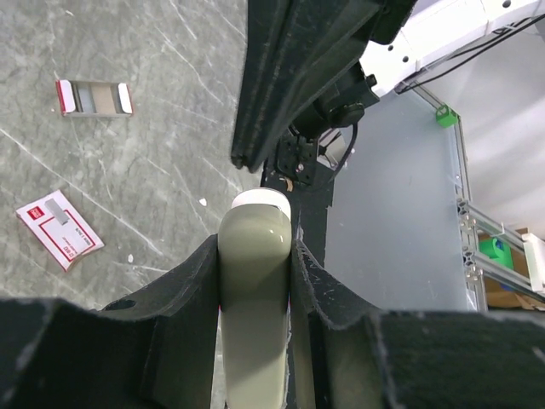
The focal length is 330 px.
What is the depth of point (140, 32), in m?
0.423
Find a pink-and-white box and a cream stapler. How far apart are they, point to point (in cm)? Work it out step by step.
Pink-and-white box: pixel (59, 228), depth ≈ 30.1 cm
Cream stapler: pixel (254, 226), depth ≈ 12.4 cm
Difference in the image plane ≈ 18.8 cm
Depth difference = 30.1 - 12.4 = 17.7 cm
Total distance = sqrt(difference in the image plane^2 + depth difference^2) = sqrt(18.8^2 + 17.7^2) = 25.8 cm
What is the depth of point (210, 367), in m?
0.119
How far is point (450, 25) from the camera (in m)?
0.356
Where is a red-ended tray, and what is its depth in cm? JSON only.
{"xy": [94, 96], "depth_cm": 36.4}
